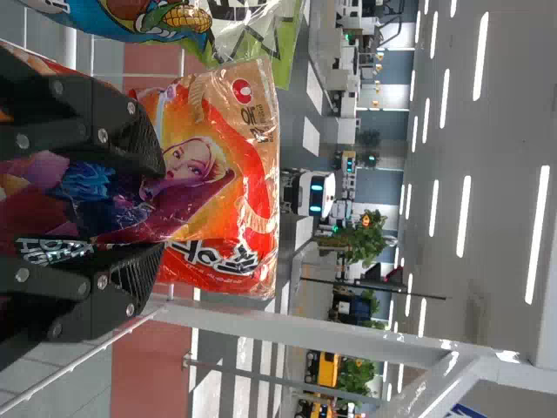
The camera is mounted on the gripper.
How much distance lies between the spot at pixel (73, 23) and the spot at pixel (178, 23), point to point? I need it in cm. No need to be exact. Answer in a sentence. The distance separating the spot at pixel (73, 23) and the spot at pixel (178, 23) is roughly 6 centimeters.
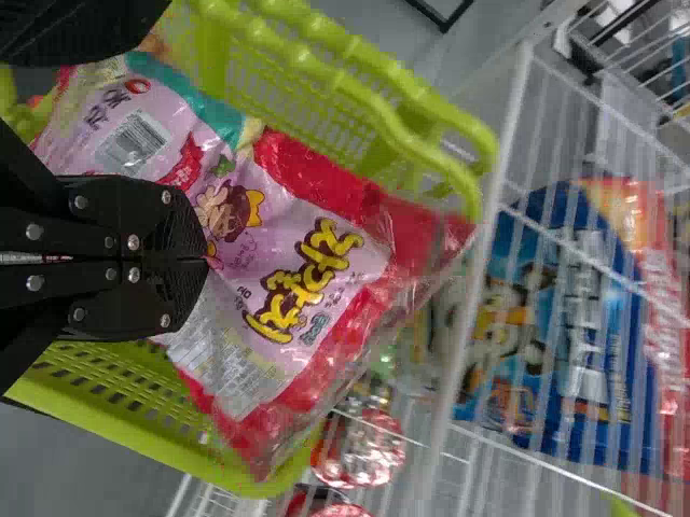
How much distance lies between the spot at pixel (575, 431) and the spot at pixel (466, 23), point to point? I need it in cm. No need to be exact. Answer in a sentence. The distance separating the spot at pixel (575, 431) and the spot at pixel (466, 23) is roughly 184 centimeters.
